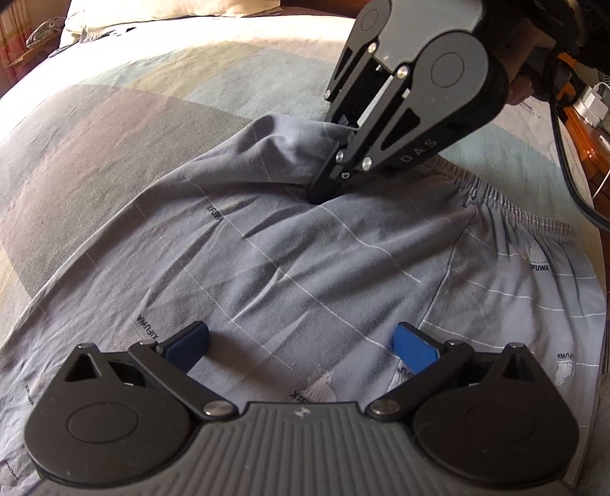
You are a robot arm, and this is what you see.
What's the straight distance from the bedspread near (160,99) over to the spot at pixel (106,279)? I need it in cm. ~22.1 cm
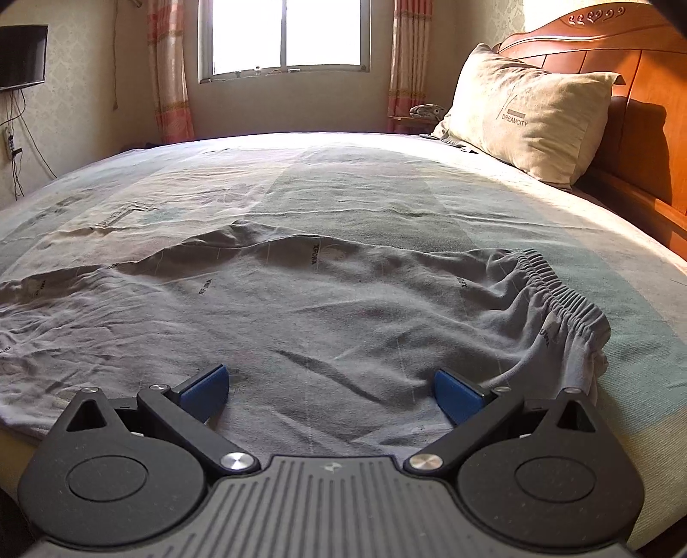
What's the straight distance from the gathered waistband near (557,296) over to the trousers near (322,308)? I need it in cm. ~14.9 cm
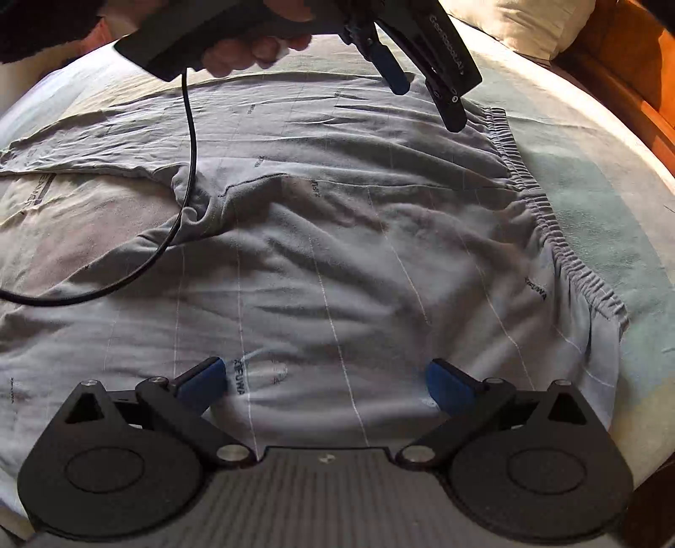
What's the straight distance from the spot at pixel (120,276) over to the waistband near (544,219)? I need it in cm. ~28.7 cm
